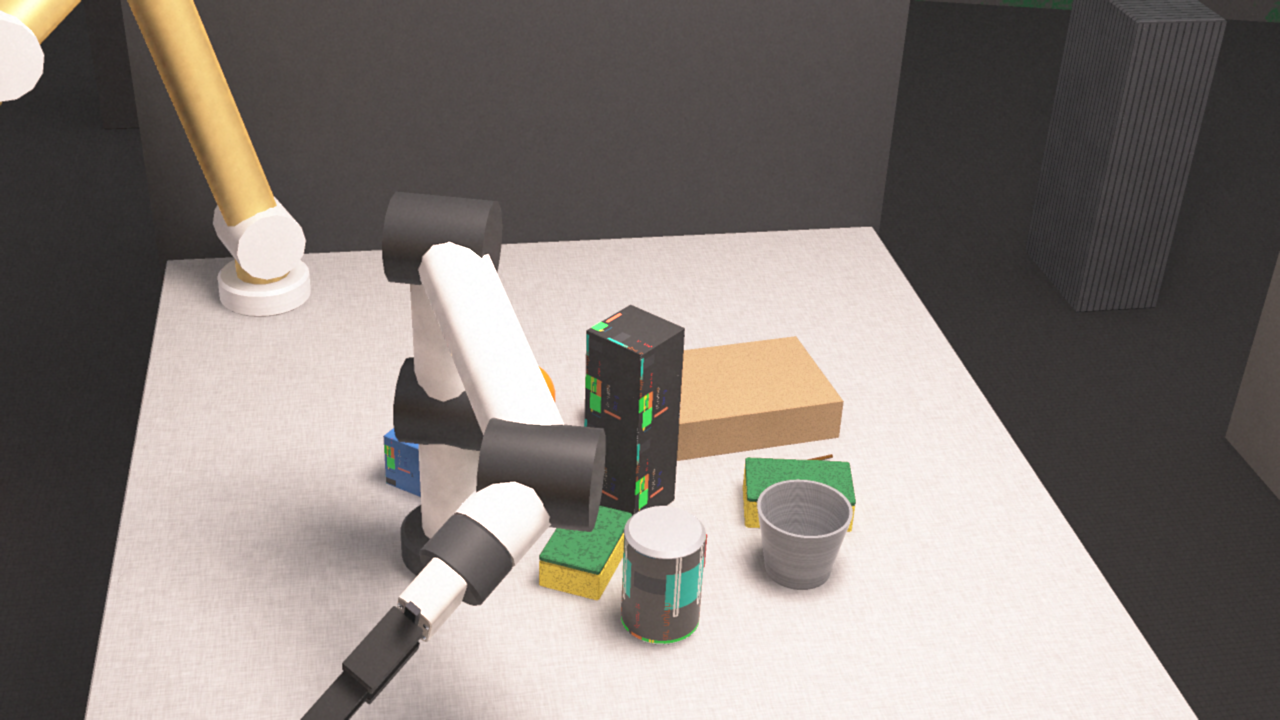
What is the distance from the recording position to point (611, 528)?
1486 millimetres

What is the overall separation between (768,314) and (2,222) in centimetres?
213.4

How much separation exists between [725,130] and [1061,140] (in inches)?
55.67

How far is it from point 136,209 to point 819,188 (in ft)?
6.306

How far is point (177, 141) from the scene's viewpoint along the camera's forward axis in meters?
1.906

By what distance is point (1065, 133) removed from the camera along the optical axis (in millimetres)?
3183

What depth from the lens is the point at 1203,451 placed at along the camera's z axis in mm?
2773

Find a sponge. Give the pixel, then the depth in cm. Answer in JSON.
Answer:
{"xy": [584, 556], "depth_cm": 144.8}

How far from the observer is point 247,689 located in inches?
52.59

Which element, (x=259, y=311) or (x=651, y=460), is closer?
(x=651, y=460)

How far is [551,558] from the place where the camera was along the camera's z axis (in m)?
1.444

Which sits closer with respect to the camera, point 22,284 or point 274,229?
point 274,229

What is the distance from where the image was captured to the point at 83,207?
11.256 ft

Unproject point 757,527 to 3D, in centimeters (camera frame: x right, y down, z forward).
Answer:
(12.0, 17.1, 155.4)

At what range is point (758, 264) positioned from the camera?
6.696 ft

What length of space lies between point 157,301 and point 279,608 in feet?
5.959

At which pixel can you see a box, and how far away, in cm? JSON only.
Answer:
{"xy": [635, 405], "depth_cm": 146.7}

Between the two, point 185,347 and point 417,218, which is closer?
point 417,218

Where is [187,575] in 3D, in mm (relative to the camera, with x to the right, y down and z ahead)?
(-435, 207, 1461)
